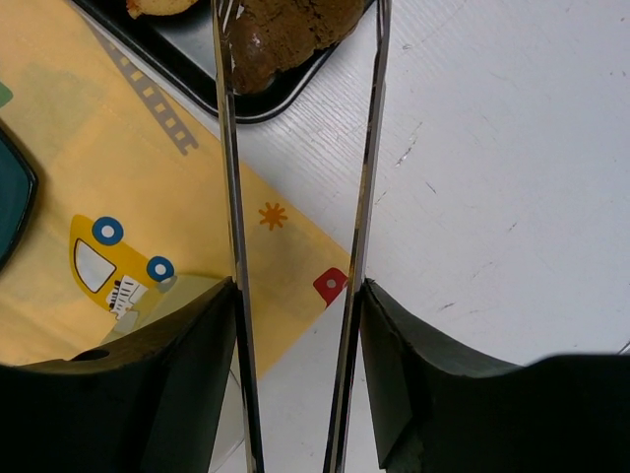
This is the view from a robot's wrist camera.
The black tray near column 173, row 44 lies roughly 0.177 m from the fingertips.
